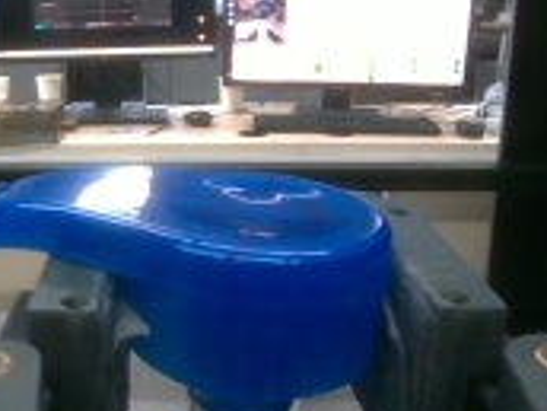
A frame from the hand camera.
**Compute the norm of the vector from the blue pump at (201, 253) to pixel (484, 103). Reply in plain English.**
The distance separating the blue pump at (201, 253) and pixel (484, 103) is roughly 6.1 ft.

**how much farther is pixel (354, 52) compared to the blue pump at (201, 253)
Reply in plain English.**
From the viewpoint, pixel (354, 52) is farther than the blue pump at (201, 253) by approximately 5.6 ft.

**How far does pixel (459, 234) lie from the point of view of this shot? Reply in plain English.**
In camera coordinates, pixel (459, 234) has a depth of 5.1 ft.

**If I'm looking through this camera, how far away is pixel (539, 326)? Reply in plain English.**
From the viewpoint of this photo, pixel (539, 326) is 4.1 ft away.

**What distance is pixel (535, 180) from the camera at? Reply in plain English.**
Relative to the camera, pixel (535, 180) sits at a depth of 3.7 ft.

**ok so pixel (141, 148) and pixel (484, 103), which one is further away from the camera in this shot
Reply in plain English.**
Of pixel (141, 148) and pixel (484, 103), the more distant from the viewpoint is pixel (484, 103).

